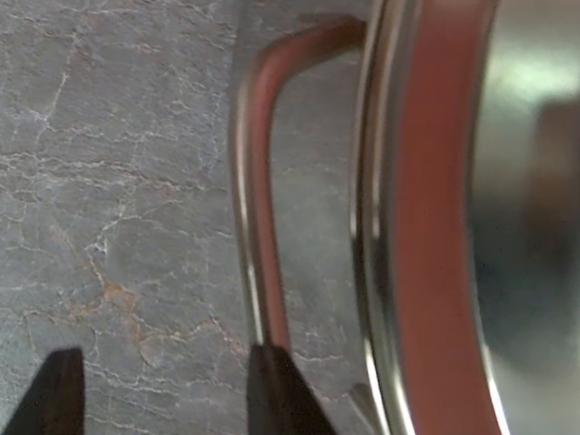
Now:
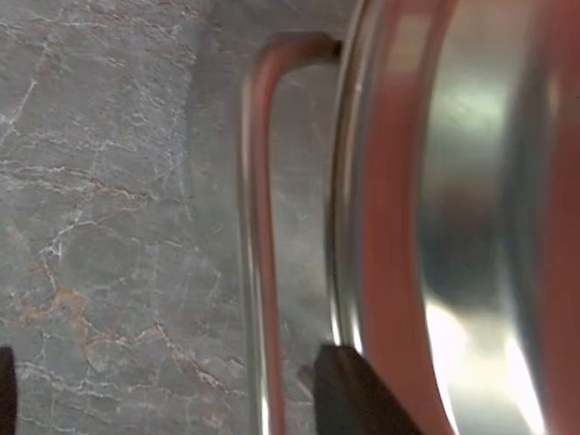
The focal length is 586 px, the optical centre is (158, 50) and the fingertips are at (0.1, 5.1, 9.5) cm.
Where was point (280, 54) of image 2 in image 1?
[287, 52]
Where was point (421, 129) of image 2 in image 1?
[471, 117]
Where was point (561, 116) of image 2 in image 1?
out of view
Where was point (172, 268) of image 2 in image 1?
[224, 260]
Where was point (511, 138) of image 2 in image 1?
out of view
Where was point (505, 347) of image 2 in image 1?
out of view
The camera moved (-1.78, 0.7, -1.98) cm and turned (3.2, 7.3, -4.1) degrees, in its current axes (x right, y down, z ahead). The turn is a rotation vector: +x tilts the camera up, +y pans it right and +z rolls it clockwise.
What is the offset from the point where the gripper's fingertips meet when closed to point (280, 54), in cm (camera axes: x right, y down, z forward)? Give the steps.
Match in image 1: (287, 52)
Lens distortion: small
Without the rotation = (287, 52) rotated by (-3.2, -7.3, 4.1) degrees = (209, 91)
Disparity in x = 209 - 280 = -71 px
Pixels from centre = 209 - 158 = 51 px
Depth = (focal length * move right - pixels from centre * move ahead) / disparity = (586 * (-1.78) - 51 * (-1.98)) / (-71) = (-1043.08 - (-100.98)) / (-71) = -942.1 / (-71) = 13.3 cm
Right of the camera = (x - centre x) * depth / focal length = (280 - 158) * 13.3 / 586 = 2.8 cm
Down from the camera = (y - centre y) * depth / focal length = (54 - 50) * 13.3 / 586 = 0.1 cm
From the fingertips = (right, down, depth) - fingertips = (2.8, 0.1, 13.3) - (0.1, 5.1, 9.5) = (2.7, -5.0, 3.8) cm
Would closing now pinch that exact spot? no
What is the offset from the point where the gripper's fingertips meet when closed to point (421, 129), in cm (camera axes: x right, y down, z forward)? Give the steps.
Match in image 1: (471, 117)
Lens distortion: small
Without the rotation = (471, 117) rotated by (-3.2, -7.3, 4.1) degrees = (377, 164)
Disparity in x = 377 - 421 = -44 px
Pixels from centre = 377 - 158 = 219 px
Depth = (focal length * move right - pixels from centre * move ahead) / disparity = (586 * (-1.78) - 219 * (-1.98)) / (-44) = (-1043.08 - (-433.62)) / (-44) = -609.46 / (-44) = 13.9 cm
Right of the camera ~ 6.2 cm
Down from the camera ~ 1.7 cm
From the fingertips = (right, down, depth) - fingertips = (6.2, 1.7, 13.9) - (0.1, 5.1, 9.5) = (6.1, -3.4, 4.4) cm
Would closing now pinch that exact spot? no
